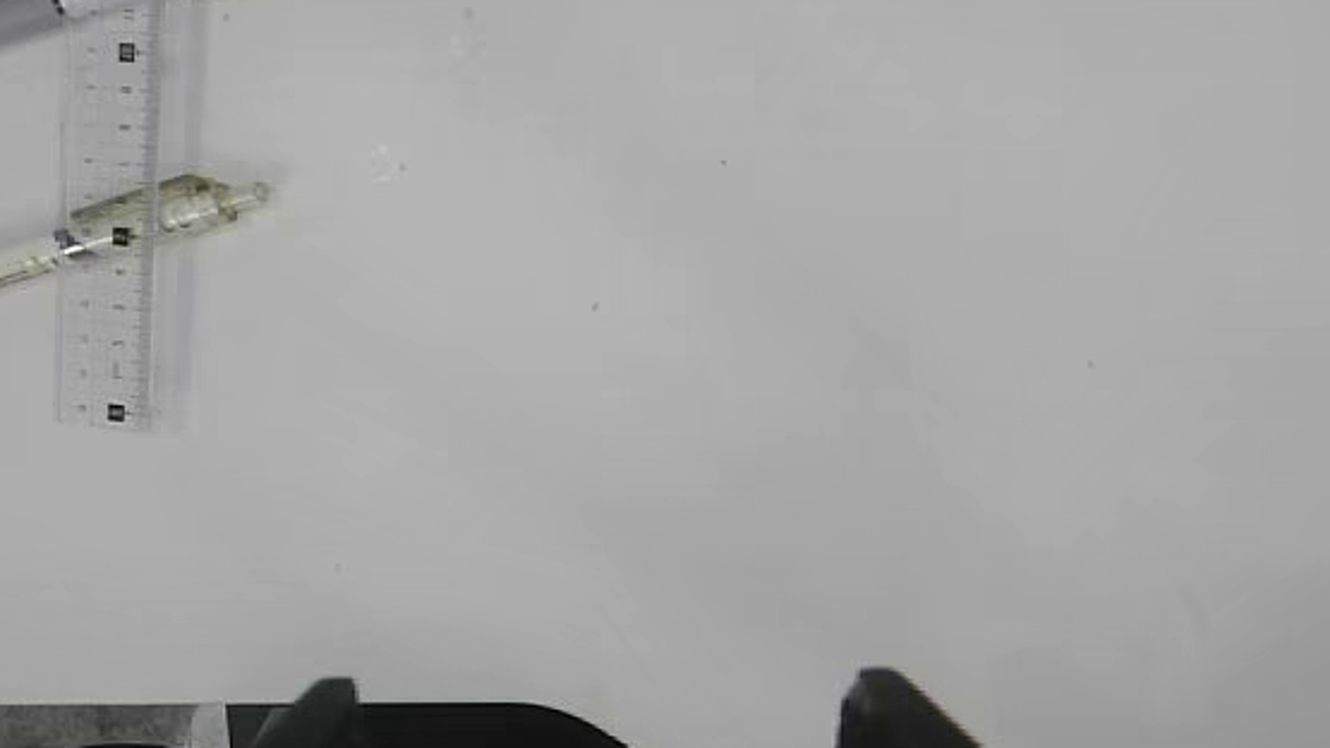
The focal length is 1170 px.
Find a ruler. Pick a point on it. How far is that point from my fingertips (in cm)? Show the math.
Where the fingertips would meet: pixel (594, 706), depth ≈ 12.1 cm
Ruler: pixel (113, 44), depth ≈ 32.7 cm
Forward = object depth − fingertip depth = 32.7 − 12.1 = 20.6 cm
Right of the fingertips ≈ -13.5 cm
Down from the fingertips ≈ -14.0 cm
Distance = √(forward² + right² + down²) = √(20.6² + (-13.5)² + (-14.0)²) = 28.3 cm
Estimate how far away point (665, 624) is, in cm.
33.0
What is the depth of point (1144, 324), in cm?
29.5
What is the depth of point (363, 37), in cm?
32.6
